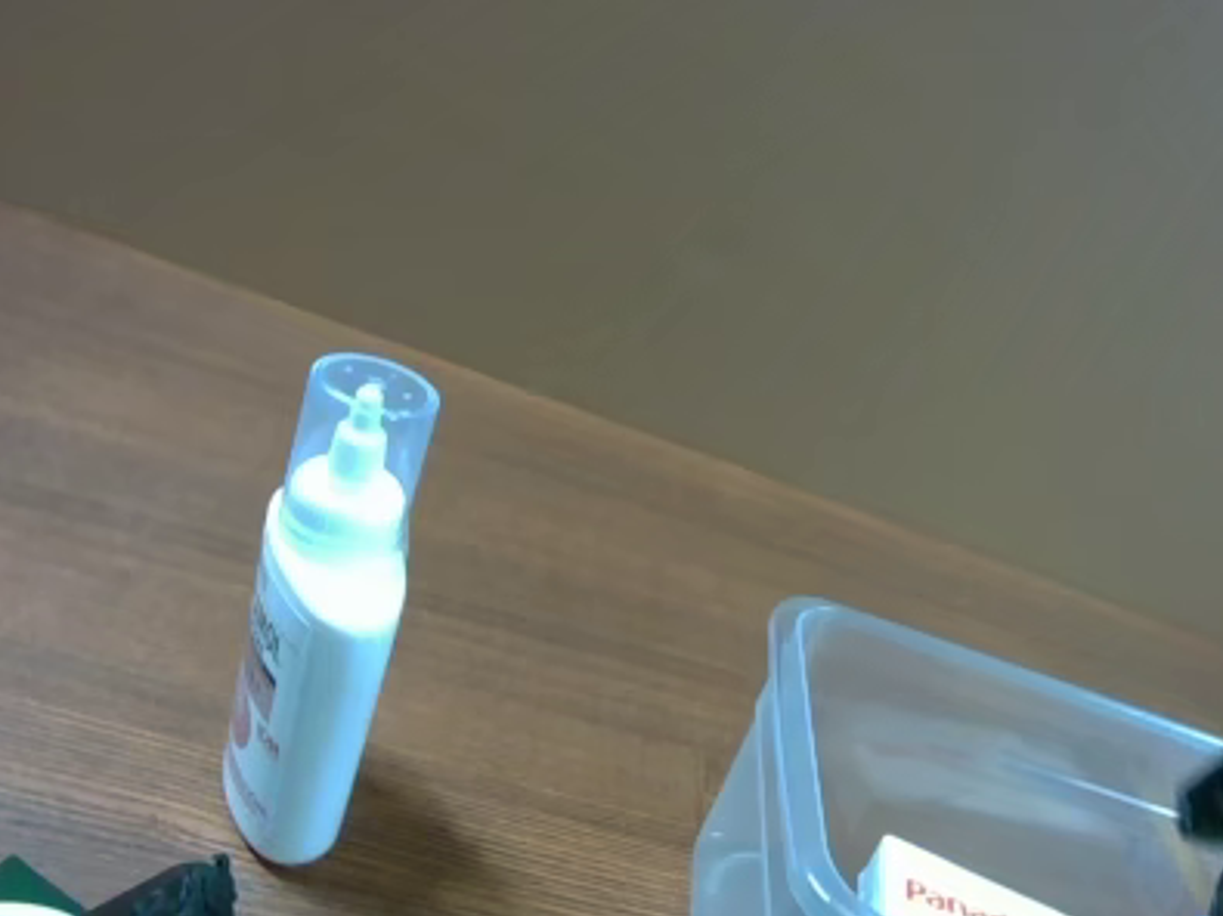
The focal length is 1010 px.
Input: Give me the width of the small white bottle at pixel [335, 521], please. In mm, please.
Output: Approx. 34 millimetres.
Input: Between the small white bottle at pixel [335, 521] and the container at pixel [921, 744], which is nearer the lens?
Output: The small white bottle.
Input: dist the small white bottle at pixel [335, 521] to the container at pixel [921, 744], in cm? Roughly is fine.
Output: Approx. 21 centimetres.
